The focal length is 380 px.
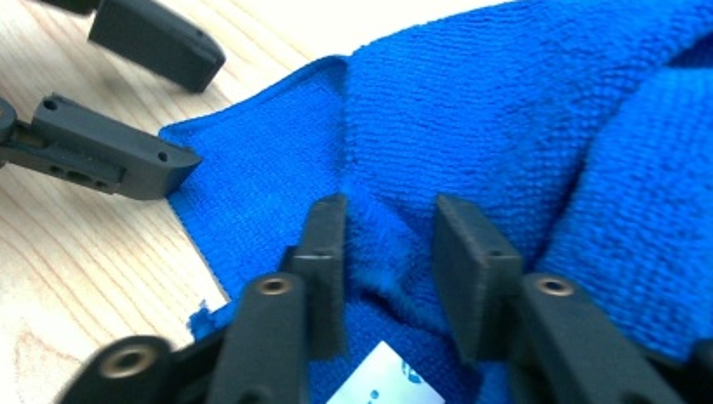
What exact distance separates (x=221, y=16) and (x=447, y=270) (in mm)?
165

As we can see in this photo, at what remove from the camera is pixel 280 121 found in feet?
0.444

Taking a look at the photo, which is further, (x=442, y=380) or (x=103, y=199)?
(x=103, y=199)

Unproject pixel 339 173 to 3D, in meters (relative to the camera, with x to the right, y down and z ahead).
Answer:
(-0.005, -0.009, 0.115)

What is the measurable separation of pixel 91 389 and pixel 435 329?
65 millimetres

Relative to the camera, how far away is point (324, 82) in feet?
0.472

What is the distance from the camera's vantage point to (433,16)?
0.603 feet

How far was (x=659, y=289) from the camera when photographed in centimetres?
6.4

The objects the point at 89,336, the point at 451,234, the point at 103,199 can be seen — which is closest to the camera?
the point at 451,234

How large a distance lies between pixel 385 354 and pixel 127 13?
0.137 metres

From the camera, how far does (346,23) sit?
17.8 centimetres

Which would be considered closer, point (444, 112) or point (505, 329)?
point (505, 329)

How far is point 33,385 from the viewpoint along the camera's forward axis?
3.83 inches

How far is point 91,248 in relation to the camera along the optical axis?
11.7cm

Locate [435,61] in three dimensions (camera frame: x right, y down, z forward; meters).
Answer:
(0.025, -0.045, 0.121)

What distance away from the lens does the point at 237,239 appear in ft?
0.359

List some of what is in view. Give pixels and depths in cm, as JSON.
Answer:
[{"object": "small white care label", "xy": [385, 387], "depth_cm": 8.4}]

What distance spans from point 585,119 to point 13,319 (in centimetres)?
16.0
